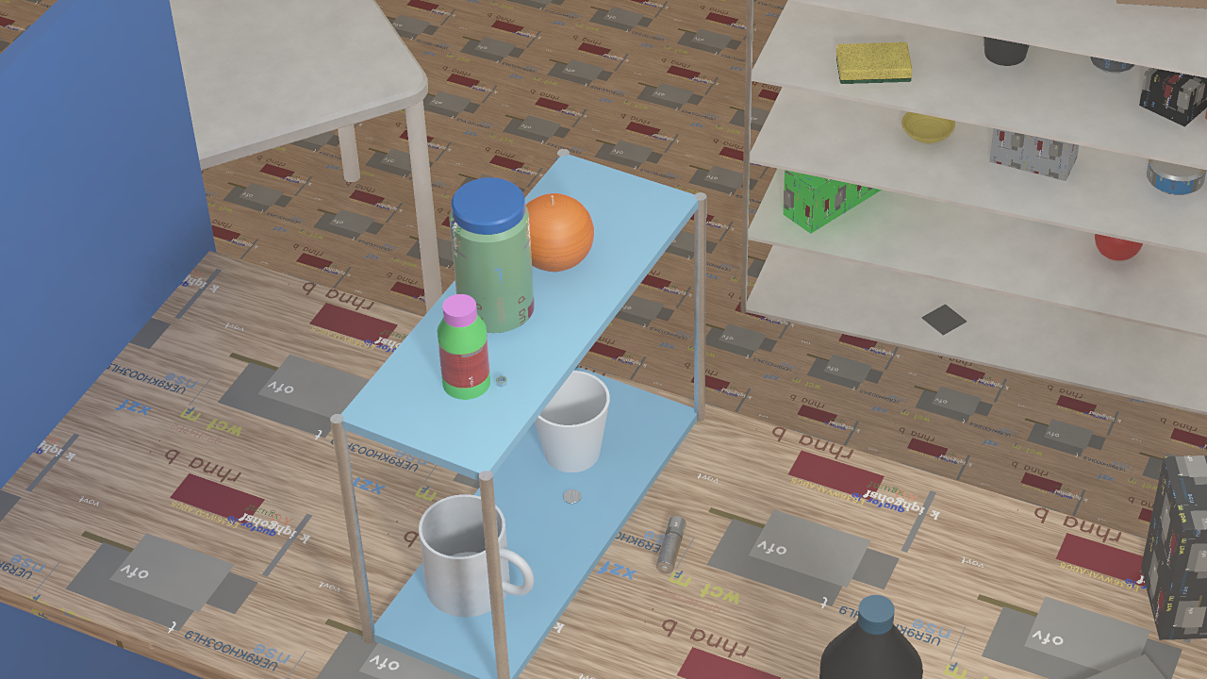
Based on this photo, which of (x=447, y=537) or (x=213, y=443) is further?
(x=213, y=443)

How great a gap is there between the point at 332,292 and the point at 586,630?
0.592 metres

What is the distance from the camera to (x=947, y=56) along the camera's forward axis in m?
3.451

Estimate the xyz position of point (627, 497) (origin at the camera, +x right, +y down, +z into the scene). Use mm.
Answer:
(25, 166, 2453)

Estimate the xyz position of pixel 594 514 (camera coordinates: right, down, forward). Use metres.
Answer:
(-0.009, 0.183, 2.437)

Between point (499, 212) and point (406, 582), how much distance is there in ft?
1.517

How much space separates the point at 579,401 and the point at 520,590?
0.844ft

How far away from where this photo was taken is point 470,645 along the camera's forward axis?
91.13 inches

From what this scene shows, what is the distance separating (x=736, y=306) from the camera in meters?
3.762

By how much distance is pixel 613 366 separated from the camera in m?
3.668

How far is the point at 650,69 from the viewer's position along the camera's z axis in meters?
4.225

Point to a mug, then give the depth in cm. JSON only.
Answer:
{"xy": [464, 557], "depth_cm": 228.2}

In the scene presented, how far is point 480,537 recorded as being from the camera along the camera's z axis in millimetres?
2379

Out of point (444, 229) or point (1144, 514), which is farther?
point (444, 229)

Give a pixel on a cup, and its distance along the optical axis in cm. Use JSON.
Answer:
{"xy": [574, 422], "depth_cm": 251.2}

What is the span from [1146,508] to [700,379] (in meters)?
1.170

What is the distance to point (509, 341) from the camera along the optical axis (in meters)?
2.188

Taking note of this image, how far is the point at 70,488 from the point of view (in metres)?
2.499

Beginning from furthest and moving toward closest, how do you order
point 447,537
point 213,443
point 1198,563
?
point 213,443 > point 447,537 > point 1198,563
